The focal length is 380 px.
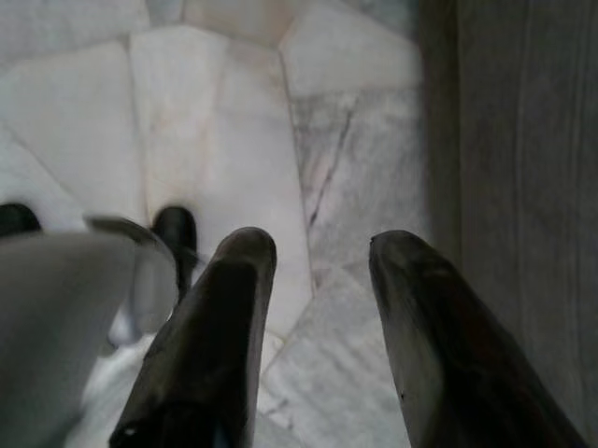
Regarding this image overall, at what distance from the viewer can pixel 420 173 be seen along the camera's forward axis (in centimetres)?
63.7

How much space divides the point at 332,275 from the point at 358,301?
6.5 cm

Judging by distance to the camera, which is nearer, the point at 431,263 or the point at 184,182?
the point at 431,263

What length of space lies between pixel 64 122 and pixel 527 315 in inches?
24.84

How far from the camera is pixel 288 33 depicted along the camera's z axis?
583mm

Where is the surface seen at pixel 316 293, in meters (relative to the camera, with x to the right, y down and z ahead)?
(0.036, 0.129, 0.648)

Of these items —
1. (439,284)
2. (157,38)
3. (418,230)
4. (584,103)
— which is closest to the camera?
(439,284)

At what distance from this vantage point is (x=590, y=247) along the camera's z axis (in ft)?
0.85

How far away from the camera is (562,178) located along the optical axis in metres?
0.26

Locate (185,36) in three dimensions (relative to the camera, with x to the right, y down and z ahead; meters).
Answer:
(-0.163, -0.270, 0.564)

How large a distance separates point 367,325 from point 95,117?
551 millimetres

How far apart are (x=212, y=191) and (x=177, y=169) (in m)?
0.06

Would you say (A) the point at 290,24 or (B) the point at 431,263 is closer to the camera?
(B) the point at 431,263

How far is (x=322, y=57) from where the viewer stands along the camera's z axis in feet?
1.95

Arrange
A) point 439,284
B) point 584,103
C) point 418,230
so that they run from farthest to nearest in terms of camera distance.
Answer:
point 418,230, point 584,103, point 439,284

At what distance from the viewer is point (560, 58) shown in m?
0.25

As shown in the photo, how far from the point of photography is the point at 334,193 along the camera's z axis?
0.63 meters

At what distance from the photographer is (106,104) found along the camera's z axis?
1.854ft

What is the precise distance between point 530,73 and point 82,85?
0.57m

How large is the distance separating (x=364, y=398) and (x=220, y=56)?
63.0 cm

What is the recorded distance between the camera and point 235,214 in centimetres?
61.7

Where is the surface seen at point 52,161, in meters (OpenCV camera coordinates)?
(-0.363, -0.086, 0.570)

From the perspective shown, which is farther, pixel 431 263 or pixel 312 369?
pixel 312 369
